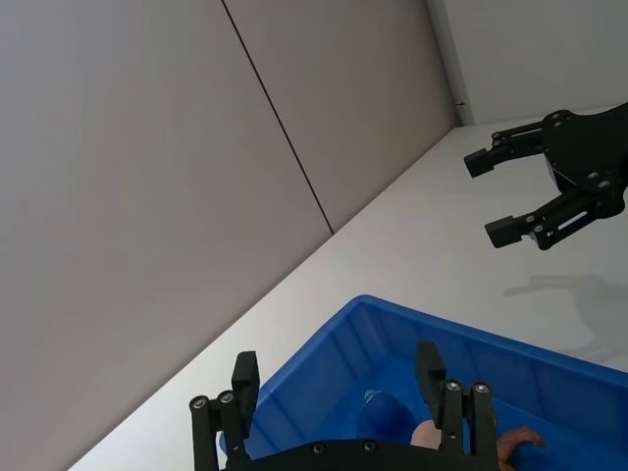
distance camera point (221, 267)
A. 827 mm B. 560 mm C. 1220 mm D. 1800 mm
B.
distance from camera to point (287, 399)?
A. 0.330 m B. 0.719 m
A.
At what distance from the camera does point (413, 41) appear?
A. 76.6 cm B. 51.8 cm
A.
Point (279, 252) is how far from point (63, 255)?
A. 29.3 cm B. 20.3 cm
A.
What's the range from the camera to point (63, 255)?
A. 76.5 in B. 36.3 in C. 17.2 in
C.
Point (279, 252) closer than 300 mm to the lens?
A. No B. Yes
A.
